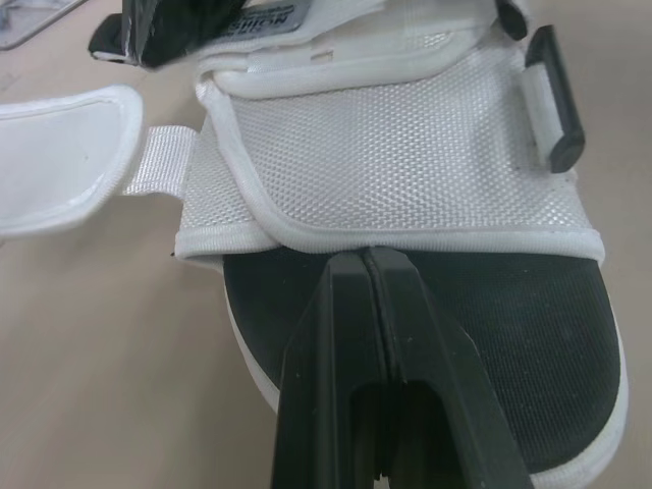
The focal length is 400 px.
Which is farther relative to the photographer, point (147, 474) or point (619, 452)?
point (147, 474)

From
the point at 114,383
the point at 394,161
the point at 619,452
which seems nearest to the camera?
the point at 619,452

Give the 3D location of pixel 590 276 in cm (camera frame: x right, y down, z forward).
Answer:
(6.4, 0.8, 9.7)

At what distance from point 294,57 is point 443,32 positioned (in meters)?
0.044

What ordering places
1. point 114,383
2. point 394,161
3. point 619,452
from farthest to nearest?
point 114,383 > point 394,161 > point 619,452

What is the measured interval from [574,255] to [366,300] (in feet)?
0.205

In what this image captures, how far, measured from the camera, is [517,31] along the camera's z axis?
0.118 metres

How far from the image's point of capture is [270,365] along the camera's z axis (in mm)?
104

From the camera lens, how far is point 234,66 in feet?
0.415

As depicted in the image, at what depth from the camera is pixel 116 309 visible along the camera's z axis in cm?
15.6

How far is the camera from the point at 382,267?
2.87 inches

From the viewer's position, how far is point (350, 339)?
0.060 m

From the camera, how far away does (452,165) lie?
0.102 meters

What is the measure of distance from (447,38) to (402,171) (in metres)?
0.046

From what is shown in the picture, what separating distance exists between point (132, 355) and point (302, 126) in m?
0.098

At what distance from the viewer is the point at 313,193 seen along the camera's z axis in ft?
0.341

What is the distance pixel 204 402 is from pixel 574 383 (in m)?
0.097

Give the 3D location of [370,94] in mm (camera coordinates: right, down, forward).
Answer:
(13, -44, 118)

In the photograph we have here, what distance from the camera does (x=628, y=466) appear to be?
78 millimetres

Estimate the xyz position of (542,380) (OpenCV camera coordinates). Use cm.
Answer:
(4.7, 2.9, 8.6)

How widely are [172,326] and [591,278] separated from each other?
0.127 metres

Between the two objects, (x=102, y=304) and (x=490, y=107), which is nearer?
(x=490, y=107)
